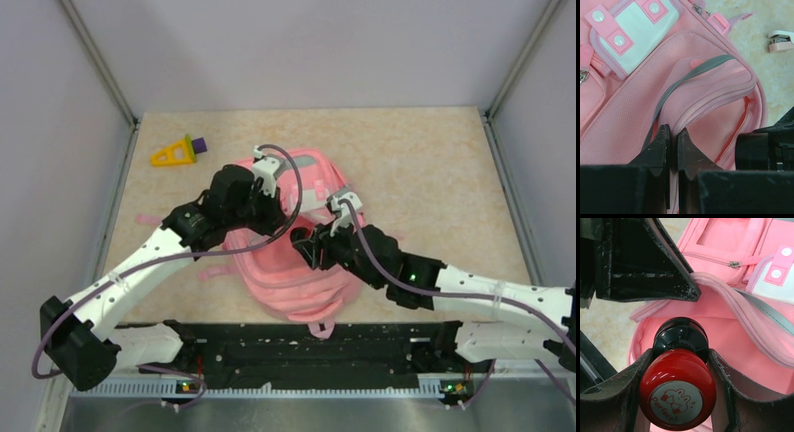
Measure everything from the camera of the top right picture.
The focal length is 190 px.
Find the depth of the point at (x=732, y=71). Measure in millimetres. Tell me briefly. Around 164 mm.
Find the depth of the point at (x=753, y=163). Measure in millimetres. Tell me briefly. Around 141 mm.
Find the depth of the point at (x=766, y=30). Measure in millimetres. Tell me briefly. Around 429 mm.
